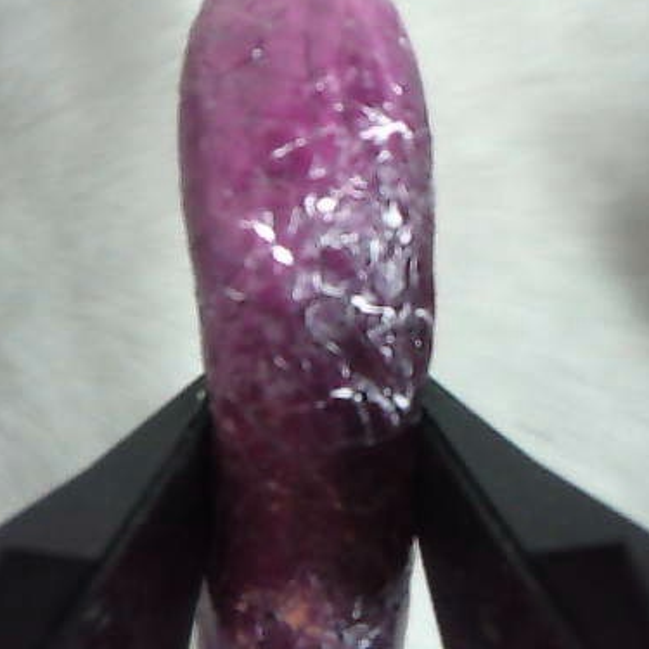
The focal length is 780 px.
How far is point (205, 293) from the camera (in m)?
0.10
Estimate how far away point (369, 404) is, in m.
0.10
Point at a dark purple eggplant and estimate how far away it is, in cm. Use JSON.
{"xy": [302, 236], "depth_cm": 9.2}
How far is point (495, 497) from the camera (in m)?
0.09
